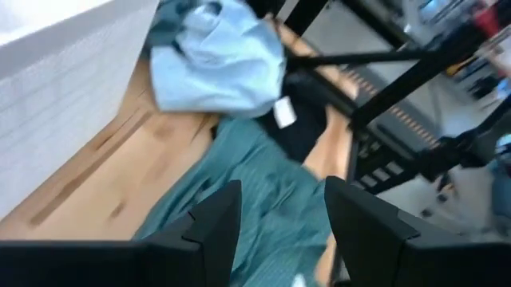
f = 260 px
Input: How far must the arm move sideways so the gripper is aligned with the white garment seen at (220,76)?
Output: 70 millimetres left.
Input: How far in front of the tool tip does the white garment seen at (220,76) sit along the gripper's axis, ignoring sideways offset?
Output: 324 millimetres.
